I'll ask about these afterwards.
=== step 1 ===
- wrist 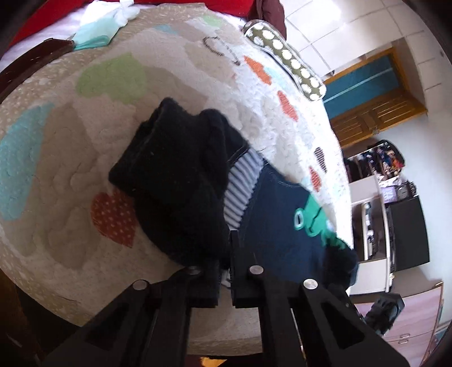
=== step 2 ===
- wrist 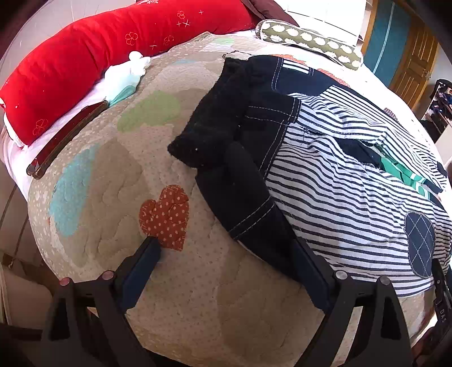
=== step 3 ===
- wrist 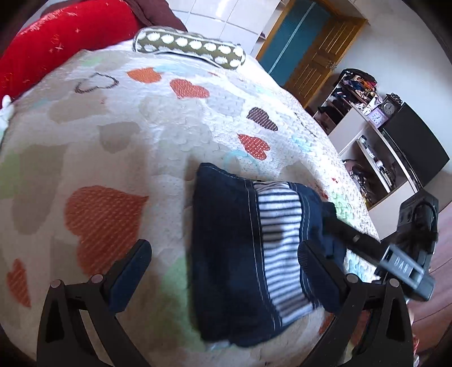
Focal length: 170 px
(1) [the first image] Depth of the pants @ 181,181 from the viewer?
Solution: The pants @ 181,181 sits about 93 millimetres away.
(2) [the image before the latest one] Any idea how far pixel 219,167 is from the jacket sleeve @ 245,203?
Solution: The distance is about 32 millimetres.
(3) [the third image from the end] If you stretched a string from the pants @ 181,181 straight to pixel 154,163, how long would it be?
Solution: 17 millimetres or so.
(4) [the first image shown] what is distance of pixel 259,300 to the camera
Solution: The camera is 63 millimetres from pixel 259,300.
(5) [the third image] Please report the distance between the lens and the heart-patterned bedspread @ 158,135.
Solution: Looks like 210 millimetres.
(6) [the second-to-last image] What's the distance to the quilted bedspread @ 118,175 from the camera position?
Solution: Estimated at 128 millimetres.
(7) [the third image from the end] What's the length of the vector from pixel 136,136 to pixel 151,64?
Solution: Around 114 millimetres, point to point.
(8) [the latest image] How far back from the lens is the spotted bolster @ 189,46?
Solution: 427 millimetres.
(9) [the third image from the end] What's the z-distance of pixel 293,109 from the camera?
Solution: About 397 millimetres from the camera.
